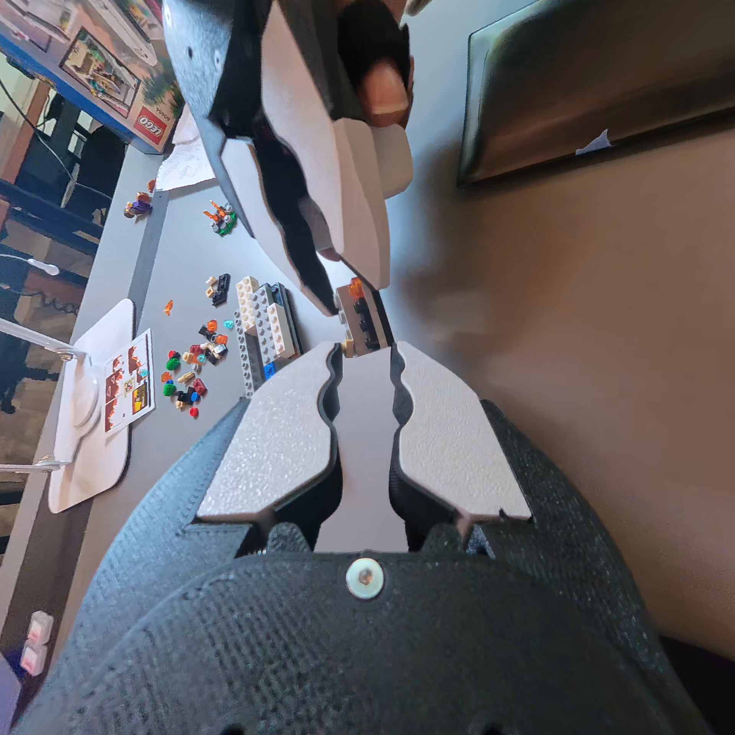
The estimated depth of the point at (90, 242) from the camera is 1.599 m.
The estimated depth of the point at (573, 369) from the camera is 0.141 m.
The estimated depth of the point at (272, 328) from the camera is 0.216 m.
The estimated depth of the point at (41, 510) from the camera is 0.376 m.
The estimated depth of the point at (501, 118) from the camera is 0.171 m.
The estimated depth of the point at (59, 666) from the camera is 0.044 m.
